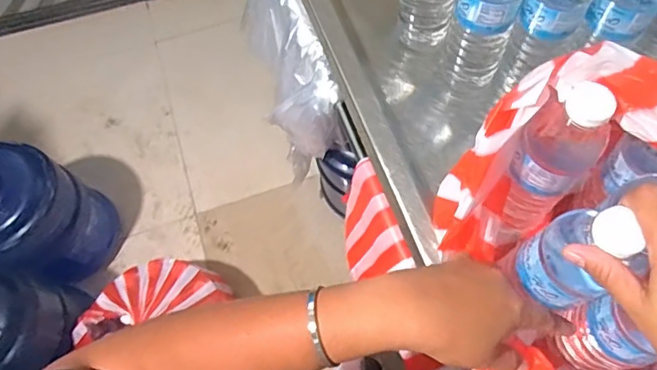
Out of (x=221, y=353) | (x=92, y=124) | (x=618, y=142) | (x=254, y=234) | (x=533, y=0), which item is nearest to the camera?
(x=221, y=353)

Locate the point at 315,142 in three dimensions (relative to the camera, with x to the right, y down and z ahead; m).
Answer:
(-0.024, -0.083, 1.042)

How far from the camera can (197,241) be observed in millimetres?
1493

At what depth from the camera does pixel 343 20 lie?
659mm

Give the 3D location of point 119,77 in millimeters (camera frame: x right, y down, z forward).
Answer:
(-654, -338, 1702)

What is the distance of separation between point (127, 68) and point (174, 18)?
0.218 meters

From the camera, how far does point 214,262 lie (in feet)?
4.830

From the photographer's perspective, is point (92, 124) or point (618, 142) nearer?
point (618, 142)

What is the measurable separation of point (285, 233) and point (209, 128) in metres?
0.387

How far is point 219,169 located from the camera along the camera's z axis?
153.6 cm

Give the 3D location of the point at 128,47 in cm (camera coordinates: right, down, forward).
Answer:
(-64.0, -43.9, 173.4)

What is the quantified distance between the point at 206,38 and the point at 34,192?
0.730m

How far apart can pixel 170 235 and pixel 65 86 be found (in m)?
0.606

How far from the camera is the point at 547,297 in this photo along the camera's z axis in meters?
0.393

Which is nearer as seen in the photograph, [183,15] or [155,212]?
[155,212]

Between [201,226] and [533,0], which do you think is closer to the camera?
[533,0]

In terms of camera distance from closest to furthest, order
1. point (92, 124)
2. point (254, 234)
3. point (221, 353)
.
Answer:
1. point (221, 353)
2. point (254, 234)
3. point (92, 124)

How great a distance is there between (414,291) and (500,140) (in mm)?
125

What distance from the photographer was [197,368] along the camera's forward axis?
1.108ft

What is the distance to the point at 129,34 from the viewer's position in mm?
1750

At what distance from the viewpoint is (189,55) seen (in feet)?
5.532

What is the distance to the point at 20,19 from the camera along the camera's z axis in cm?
177.4

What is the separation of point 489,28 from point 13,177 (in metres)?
1.046
